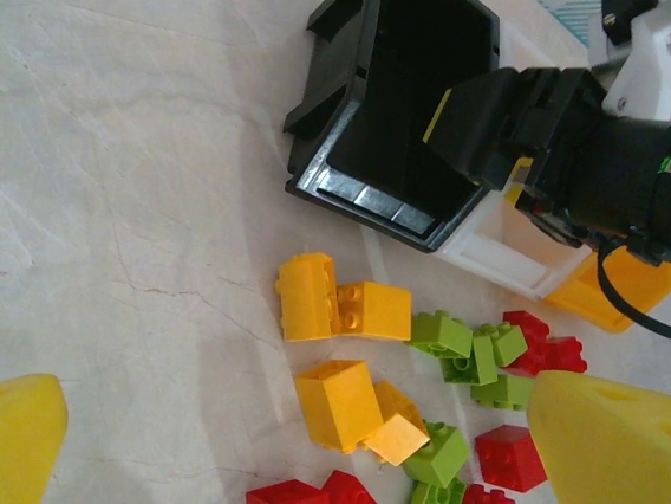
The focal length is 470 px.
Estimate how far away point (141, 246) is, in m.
0.245
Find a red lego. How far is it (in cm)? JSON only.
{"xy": [509, 462], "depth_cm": 31.5}
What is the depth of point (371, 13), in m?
0.264
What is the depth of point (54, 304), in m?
0.218
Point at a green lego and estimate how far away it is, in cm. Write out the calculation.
Position in the image: (436, 463)
Endpoints: (422, 482), (455, 427)
Apparent size = √((455 − 422)² + (482 − 427)²) = 64 px
True size ≈ 4.0 cm
Depth = focal length × true size ÷ apparent size = 470 × 4.0 ÷ 64 = 29.4 cm
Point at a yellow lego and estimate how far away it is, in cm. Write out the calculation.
Position in the image: (337, 392)
Endpoints: (305, 417), (374, 396)
Apparent size = √((374 − 305)² + (417 − 396)²) = 72 px
True size ≈ 4.2 cm
Depth = focal length × true size ÷ apparent size = 470 × 4.2 ÷ 72 = 27.4 cm
